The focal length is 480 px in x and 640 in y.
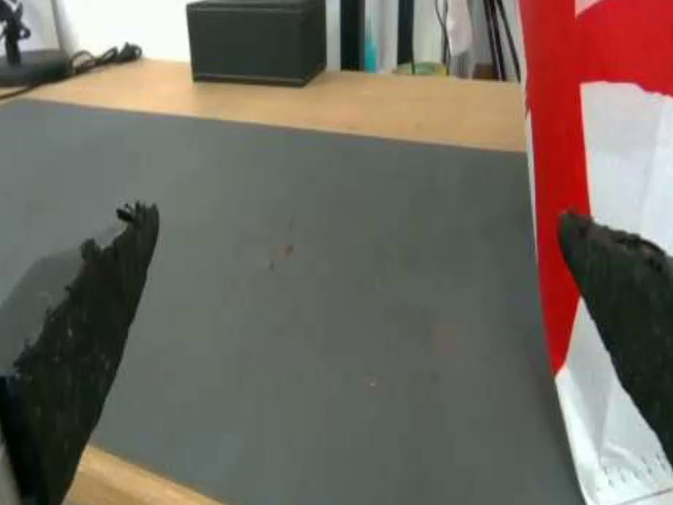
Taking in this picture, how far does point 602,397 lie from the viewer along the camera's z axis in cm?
20.9

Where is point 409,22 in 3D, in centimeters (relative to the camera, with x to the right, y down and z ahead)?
(22.1, -51.7, 141.7)

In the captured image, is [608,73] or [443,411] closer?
[608,73]

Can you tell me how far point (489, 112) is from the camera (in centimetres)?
63.4

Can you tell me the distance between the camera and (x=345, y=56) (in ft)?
3.132

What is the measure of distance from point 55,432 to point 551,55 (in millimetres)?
205

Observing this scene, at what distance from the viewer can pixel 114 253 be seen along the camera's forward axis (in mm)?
104

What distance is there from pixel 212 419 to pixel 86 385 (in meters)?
0.179

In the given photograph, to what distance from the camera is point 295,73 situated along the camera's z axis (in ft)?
2.424

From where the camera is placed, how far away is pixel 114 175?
50.4cm

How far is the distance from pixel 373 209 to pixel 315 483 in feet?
0.767

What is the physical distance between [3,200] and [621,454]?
1.747 feet

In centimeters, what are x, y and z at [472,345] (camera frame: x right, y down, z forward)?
(8.4, 4.3, 30.1)

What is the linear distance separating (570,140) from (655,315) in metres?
0.121

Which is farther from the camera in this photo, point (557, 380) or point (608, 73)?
point (557, 380)

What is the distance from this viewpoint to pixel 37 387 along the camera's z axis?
77mm

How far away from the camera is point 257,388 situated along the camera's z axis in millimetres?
278

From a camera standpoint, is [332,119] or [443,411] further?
[332,119]

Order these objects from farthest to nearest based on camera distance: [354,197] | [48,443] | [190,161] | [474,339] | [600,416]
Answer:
[190,161], [354,197], [474,339], [600,416], [48,443]

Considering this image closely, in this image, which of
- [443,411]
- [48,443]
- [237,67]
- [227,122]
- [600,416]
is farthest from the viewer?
[237,67]

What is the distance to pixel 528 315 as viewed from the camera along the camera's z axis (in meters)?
0.319

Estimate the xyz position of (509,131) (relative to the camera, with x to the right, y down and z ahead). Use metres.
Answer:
(0.208, -0.110, 0.577)

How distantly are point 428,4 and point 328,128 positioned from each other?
1.362 metres
